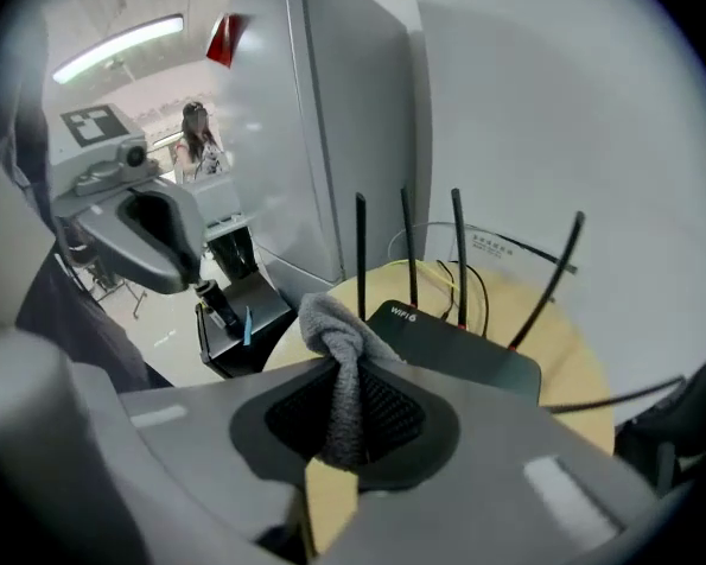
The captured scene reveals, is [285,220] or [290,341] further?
[285,220]

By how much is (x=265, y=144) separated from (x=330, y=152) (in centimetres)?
17.6

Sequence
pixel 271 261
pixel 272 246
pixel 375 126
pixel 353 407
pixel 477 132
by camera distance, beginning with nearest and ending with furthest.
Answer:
pixel 353 407 < pixel 477 132 < pixel 375 126 < pixel 272 246 < pixel 271 261

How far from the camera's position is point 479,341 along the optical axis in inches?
8.38

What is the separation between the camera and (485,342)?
0.688 feet

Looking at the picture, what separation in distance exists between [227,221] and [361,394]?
38.85 inches

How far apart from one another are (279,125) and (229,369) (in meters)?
0.782

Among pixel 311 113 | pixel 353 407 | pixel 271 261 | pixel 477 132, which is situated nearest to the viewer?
pixel 353 407

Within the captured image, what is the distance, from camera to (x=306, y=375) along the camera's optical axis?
3.15 inches

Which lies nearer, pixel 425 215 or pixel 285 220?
pixel 285 220

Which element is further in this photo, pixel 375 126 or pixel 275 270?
pixel 275 270

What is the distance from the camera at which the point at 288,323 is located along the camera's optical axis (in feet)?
2.271

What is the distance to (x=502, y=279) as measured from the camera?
0.362m

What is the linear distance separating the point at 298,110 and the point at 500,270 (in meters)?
0.561

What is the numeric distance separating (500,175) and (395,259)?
506mm

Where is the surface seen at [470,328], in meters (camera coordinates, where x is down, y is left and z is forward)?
(0.082, -0.205, 0.280)

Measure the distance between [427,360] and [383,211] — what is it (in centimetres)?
47.5

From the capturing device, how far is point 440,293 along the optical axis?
351 millimetres

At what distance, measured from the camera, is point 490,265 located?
0.398 meters

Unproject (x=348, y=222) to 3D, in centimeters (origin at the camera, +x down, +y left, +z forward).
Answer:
(-15.0, 1.1, 43.1)

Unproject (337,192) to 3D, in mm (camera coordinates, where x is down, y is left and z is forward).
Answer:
(-200, 34, 369)

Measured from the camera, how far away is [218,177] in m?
0.667

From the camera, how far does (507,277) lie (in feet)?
1.201
